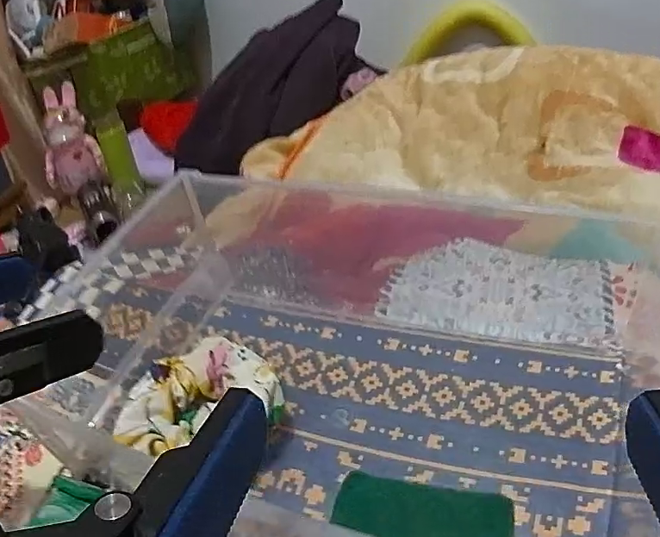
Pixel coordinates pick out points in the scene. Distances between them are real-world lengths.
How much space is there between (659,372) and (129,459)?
18.1cm

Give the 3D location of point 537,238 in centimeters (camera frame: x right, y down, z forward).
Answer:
(9.1, -1.3, 22.2)

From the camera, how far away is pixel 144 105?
1.559 meters

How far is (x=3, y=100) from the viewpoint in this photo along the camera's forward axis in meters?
1.485

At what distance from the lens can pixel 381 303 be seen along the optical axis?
11.19 inches

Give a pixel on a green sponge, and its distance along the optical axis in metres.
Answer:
[422,510], 0.167 metres

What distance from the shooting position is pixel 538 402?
223 millimetres

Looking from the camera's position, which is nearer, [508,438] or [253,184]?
[508,438]

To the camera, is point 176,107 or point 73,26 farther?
point 73,26

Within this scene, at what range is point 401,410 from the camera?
238 millimetres

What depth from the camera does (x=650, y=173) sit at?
0.523m

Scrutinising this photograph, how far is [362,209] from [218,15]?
5.499 feet

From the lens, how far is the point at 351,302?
11.52 inches

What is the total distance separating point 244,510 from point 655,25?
1515 millimetres

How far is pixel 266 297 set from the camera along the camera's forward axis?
31.5cm

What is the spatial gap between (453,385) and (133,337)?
166mm

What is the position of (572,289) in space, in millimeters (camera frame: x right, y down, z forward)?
(111, 10, 227)

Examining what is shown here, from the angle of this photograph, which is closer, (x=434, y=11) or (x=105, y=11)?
(x=434, y=11)
